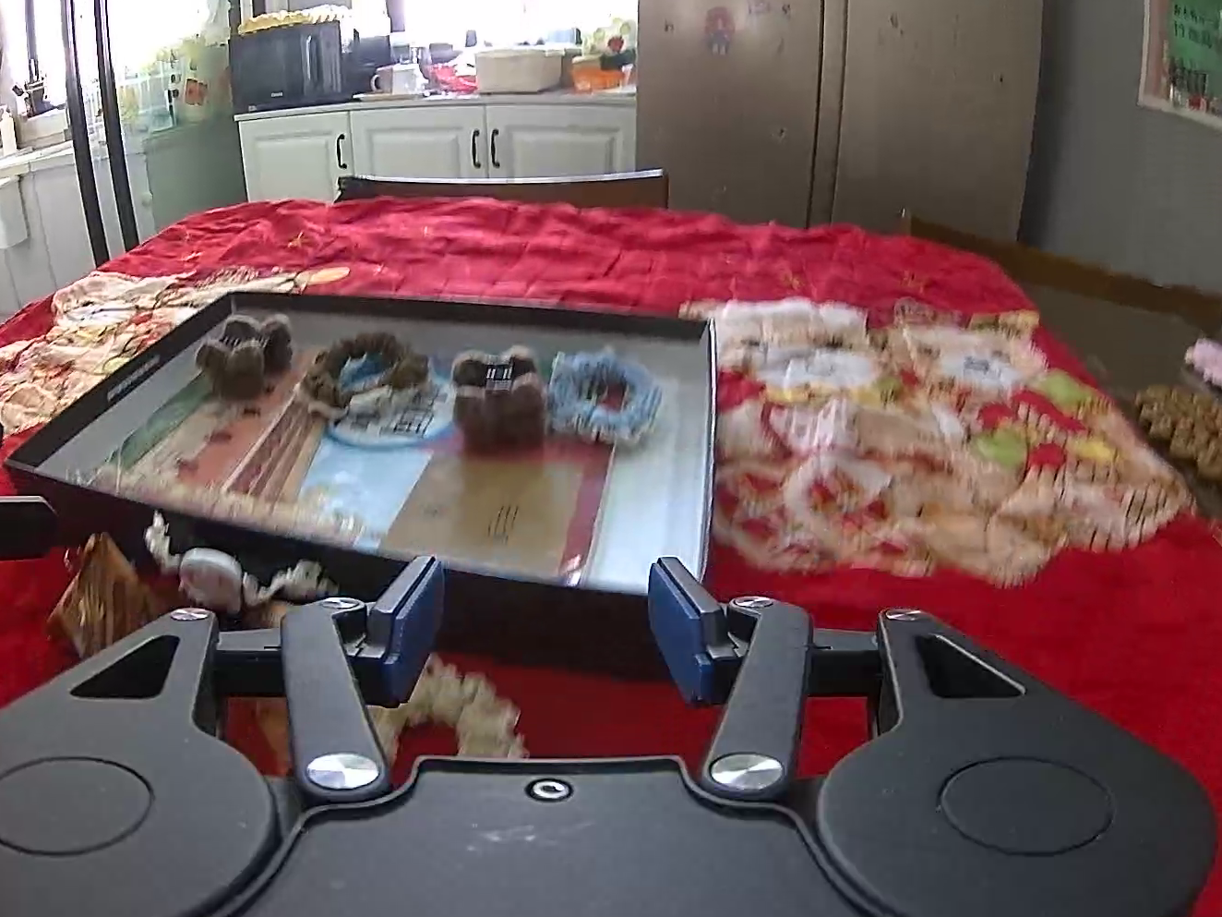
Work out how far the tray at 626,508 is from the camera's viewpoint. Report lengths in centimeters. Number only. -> 28.8
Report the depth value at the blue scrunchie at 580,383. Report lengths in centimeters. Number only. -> 35.2
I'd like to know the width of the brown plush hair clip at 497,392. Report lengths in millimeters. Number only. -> 42
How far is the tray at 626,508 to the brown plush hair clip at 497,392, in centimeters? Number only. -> 8.0
